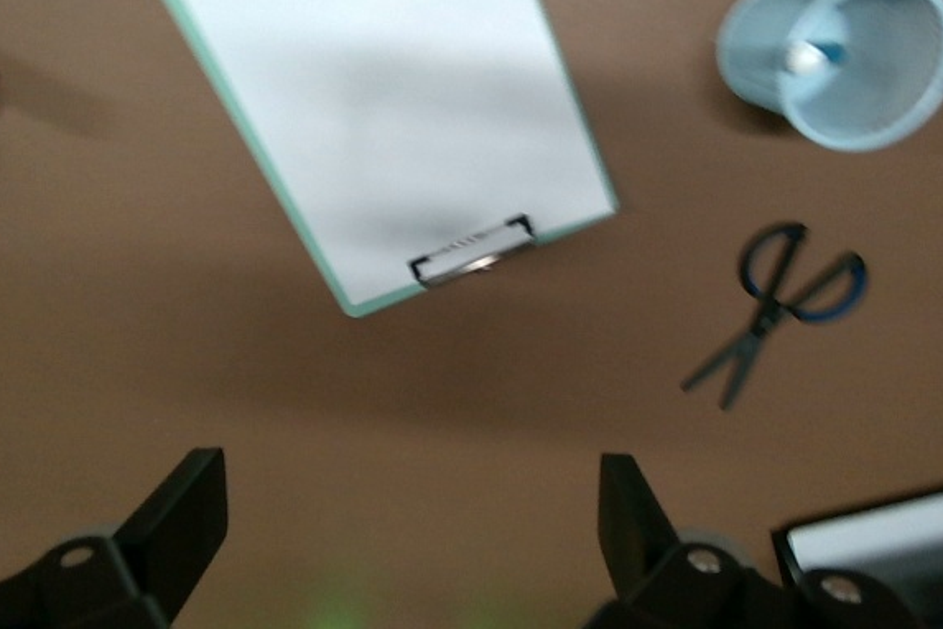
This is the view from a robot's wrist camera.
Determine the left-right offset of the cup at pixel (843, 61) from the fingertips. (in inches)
10.3 inches right.
